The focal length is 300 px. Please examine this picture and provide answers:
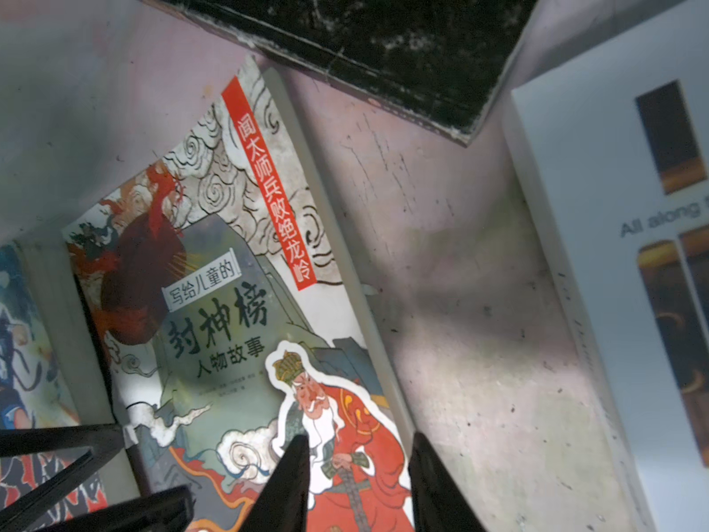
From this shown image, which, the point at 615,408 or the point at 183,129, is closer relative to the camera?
the point at 615,408

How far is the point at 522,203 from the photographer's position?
4.85 inches

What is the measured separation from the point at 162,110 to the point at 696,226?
0.234m

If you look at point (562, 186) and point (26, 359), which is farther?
point (26, 359)

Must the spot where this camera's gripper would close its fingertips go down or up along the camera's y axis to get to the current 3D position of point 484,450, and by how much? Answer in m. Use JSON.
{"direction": "down", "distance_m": 0.025}

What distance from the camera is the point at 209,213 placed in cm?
16.3

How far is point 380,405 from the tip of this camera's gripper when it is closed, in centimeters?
5.4

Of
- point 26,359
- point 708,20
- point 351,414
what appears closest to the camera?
point 708,20

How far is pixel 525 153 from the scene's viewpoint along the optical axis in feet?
0.350

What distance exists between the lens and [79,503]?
185mm

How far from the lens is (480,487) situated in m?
0.136

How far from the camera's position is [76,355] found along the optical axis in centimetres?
19.2

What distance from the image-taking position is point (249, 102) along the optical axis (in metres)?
0.151

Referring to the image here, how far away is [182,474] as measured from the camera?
184 mm

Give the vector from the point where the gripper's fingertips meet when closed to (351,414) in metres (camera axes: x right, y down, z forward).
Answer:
(0.000, 0.016, 0.055)

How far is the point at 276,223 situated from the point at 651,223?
142mm

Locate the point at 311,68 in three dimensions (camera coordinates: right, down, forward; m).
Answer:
(-0.018, -0.080, 0.132)

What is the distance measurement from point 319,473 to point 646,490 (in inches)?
5.29

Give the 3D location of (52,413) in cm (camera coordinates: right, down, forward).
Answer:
(-19.1, 8.7, 18.5)

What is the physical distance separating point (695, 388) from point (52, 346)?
31.1 cm

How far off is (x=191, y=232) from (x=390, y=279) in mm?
113

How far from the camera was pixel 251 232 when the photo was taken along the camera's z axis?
155 millimetres

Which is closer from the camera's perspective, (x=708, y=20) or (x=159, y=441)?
(x=708, y=20)

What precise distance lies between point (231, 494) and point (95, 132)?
22.2 centimetres

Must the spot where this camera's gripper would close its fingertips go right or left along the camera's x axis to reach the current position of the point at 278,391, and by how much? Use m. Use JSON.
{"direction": "left", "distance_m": 0.040}

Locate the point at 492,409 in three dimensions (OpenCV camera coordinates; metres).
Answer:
(0.062, 0.060, 0.132)

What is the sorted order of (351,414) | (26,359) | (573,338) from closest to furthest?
1. (573,338)
2. (351,414)
3. (26,359)
